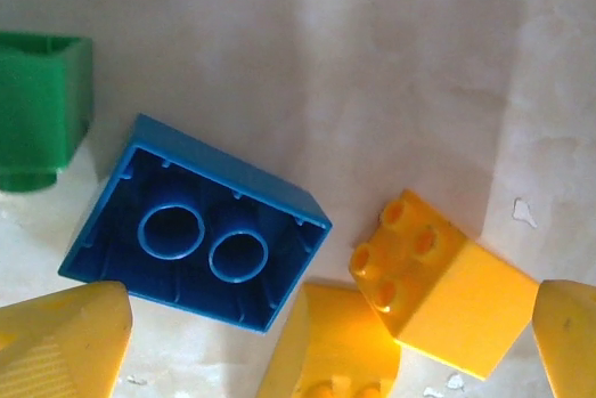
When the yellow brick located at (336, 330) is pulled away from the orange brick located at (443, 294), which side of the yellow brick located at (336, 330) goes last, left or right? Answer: Right
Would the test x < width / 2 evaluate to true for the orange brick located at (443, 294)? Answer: No
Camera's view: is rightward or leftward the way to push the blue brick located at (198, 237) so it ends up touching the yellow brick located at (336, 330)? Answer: Rightward
